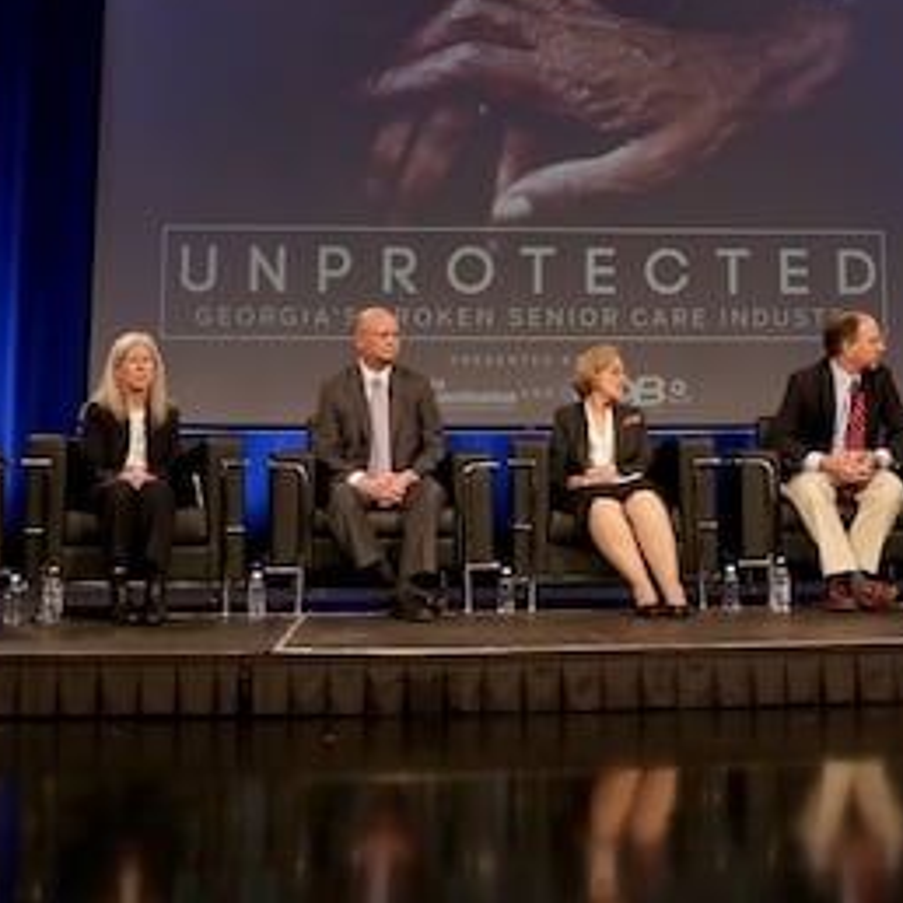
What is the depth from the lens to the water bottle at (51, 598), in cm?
459.6
